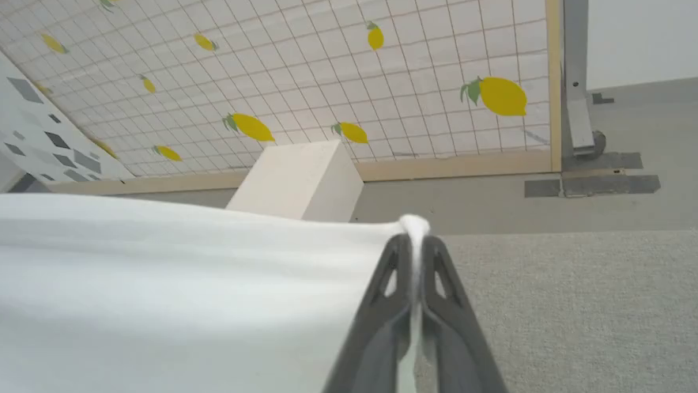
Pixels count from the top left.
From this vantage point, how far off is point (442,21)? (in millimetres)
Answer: Around 644 millimetres
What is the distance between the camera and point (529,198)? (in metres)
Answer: Around 0.776 metres
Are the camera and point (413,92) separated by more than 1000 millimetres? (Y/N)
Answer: N
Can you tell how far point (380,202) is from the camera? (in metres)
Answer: Around 0.954 metres
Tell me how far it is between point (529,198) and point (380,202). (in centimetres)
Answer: Around 34.8 centimetres
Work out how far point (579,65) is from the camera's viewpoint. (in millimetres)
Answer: Around 751 millimetres
